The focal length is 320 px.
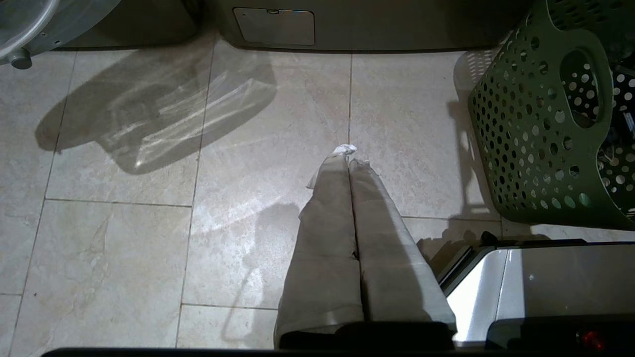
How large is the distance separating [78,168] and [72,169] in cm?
1.5

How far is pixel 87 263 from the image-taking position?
2.253 ft

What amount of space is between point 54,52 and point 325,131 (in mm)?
691

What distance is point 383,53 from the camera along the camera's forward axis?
764 millimetres

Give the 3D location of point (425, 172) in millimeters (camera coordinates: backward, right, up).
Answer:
(-713, 237, 19)

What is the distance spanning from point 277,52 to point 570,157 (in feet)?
2.033

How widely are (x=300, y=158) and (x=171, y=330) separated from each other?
447 mm

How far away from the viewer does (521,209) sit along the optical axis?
0.587 m

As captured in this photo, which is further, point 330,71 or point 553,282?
point 330,71

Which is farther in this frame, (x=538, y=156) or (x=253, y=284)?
(x=253, y=284)

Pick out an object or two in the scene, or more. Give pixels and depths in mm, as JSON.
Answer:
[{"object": "basket", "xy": [526, 149], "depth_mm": 535}]

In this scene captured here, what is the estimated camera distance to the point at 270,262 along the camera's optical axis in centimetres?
68.3

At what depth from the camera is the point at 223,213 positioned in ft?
2.307

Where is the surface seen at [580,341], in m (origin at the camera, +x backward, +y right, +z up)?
(-0.415, 0.339, -0.209)

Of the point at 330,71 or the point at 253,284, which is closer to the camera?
the point at 253,284

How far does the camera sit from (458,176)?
70.9 centimetres

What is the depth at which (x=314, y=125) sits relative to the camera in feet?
2.424

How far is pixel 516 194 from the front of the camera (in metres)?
0.592
